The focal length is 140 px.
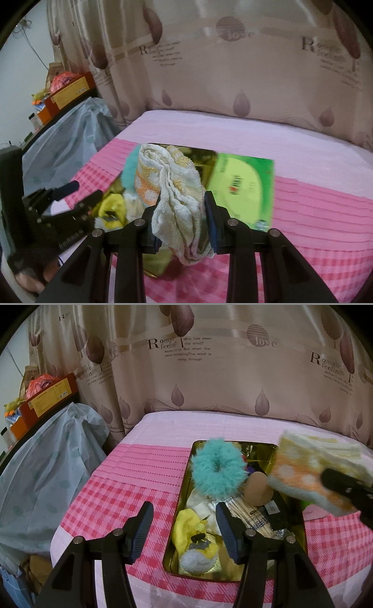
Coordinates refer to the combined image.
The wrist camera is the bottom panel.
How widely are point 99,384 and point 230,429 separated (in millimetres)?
487

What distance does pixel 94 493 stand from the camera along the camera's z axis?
27.3 cm

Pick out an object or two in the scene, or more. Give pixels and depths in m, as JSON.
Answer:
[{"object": "gold tin box", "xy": [184, 482], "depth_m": 0.207}, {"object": "patterned curtain", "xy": [209, 375], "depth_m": 0.368}, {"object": "pink checked tablecloth", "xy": [111, 491], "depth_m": 0.273}, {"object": "black clip", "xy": [198, 537], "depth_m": 0.153}, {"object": "fluffy teal scrunchie", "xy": [217, 468], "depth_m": 0.188}, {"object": "tan makeup sponge", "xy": [257, 489], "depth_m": 0.167}]

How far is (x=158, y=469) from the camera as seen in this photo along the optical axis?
0.997ft

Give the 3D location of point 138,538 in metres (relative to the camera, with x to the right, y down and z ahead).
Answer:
(-0.028, 0.044, 0.076)

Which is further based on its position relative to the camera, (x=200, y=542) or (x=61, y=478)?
(x=61, y=478)

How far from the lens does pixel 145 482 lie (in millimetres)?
281

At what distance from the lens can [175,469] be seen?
297 mm

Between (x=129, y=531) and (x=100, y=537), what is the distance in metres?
0.188

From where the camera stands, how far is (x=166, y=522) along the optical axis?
0.215m

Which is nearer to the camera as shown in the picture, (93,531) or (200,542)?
(200,542)

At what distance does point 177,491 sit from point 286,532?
193 mm

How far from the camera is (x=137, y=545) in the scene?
7.3cm

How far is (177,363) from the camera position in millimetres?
368

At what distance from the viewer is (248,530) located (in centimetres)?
7.5

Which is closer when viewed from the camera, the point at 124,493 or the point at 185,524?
the point at 185,524

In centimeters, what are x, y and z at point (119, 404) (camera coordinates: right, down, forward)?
(-23.4, -22.4, 44.7)

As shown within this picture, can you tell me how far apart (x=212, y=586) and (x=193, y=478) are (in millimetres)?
156
